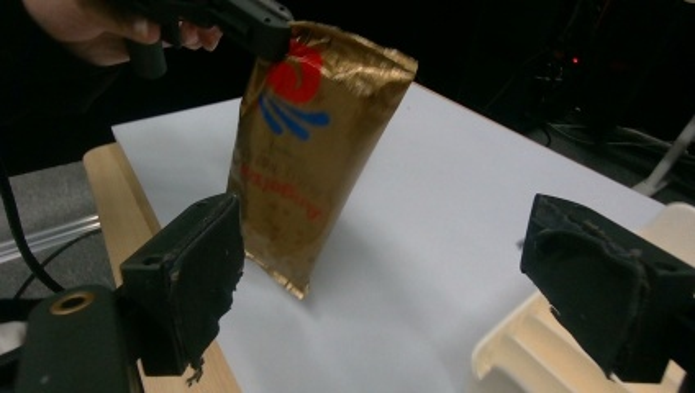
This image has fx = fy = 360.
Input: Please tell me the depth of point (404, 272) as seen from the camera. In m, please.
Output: About 0.335 m.
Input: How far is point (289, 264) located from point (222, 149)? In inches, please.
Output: About 11.1 in.
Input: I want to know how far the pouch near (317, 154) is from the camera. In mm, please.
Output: About 201 mm.
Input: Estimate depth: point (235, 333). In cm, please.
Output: About 28.2 cm.
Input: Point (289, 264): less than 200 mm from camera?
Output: No.
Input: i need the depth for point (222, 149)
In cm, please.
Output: About 48.7 cm.
